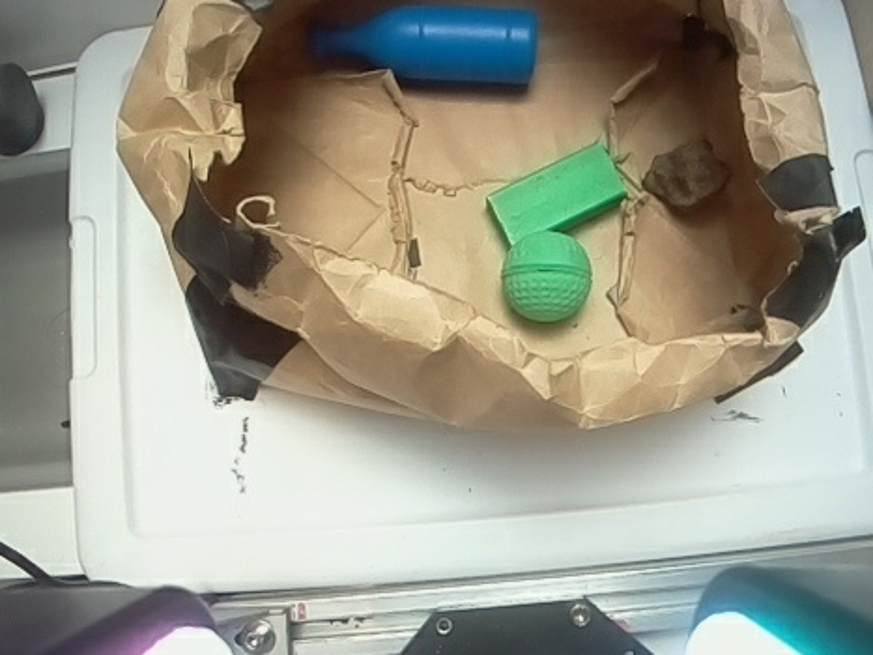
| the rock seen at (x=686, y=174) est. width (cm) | 3 |
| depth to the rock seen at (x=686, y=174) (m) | 0.28 |
